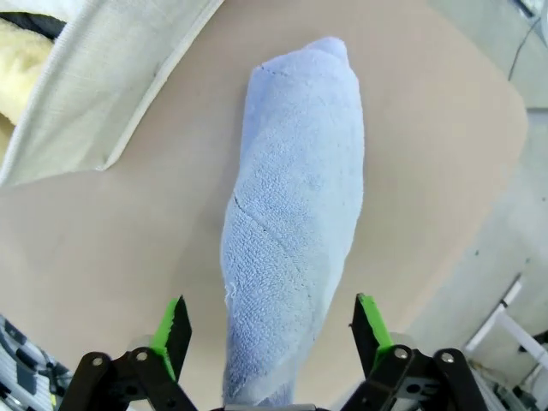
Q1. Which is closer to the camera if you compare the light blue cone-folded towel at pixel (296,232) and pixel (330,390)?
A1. the light blue cone-folded towel at pixel (296,232)

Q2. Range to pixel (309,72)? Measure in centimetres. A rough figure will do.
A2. 20 centimetres

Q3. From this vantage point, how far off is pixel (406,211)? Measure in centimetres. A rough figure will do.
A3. 28 centimetres

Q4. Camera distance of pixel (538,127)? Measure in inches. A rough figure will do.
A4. 45 inches

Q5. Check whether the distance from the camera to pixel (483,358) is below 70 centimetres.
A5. no

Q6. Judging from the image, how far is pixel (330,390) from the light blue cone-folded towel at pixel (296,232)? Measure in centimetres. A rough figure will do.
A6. 28 centimetres

